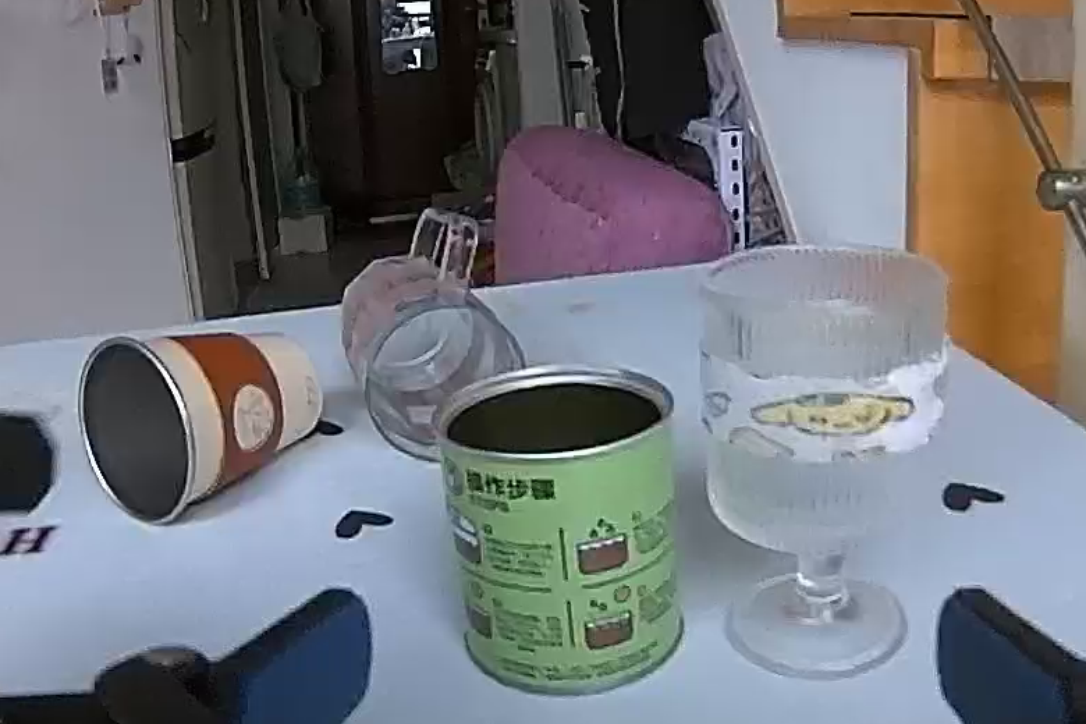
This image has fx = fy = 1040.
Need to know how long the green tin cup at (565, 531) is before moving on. It's about 11 cm long.
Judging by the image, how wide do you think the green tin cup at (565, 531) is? Somewhere near 7 cm.
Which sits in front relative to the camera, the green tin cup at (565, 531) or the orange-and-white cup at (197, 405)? Looks like the green tin cup.
